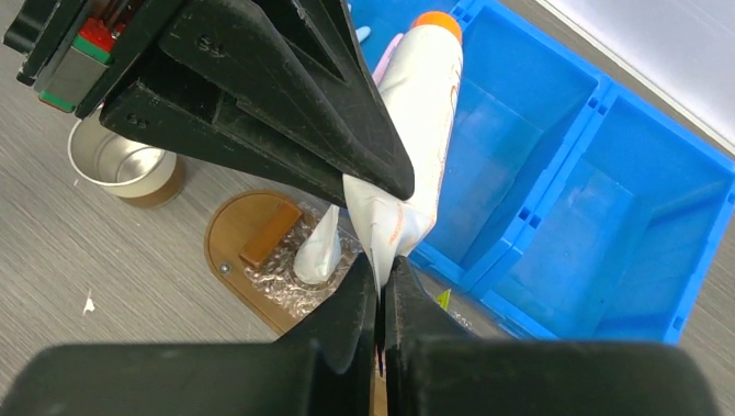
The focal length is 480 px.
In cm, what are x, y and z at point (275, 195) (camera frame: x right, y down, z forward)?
(-8.7, -1.2, 46.1)

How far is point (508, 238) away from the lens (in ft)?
1.24

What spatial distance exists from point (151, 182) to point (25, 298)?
0.16 m

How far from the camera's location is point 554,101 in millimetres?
487

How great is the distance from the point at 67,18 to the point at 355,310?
8.6 centimetres

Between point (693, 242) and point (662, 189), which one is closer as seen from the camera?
point (693, 242)

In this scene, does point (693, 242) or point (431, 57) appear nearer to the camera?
point (431, 57)

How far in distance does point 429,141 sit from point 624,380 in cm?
13.5

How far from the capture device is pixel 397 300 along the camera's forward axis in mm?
102

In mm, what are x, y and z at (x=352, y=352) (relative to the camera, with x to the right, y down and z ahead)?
(-2, 22, 73)

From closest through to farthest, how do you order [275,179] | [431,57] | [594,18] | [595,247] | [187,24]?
[187,24] < [275,179] < [431,57] < [595,247] < [594,18]

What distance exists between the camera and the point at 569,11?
0.60 m

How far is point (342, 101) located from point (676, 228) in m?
0.45

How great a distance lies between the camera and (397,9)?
0.51 metres

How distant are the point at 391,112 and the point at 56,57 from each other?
0.10m

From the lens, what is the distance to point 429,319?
9.1cm

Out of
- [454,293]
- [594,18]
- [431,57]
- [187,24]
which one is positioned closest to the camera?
[187,24]

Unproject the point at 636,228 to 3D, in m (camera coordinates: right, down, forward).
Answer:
(0.301, 0.023, 0.514)

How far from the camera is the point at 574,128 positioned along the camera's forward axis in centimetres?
41.8

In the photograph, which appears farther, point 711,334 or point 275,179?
point 711,334

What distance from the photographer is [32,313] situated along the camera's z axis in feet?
1.42

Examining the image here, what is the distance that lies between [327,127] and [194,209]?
388 mm

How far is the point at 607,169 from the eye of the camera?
521mm
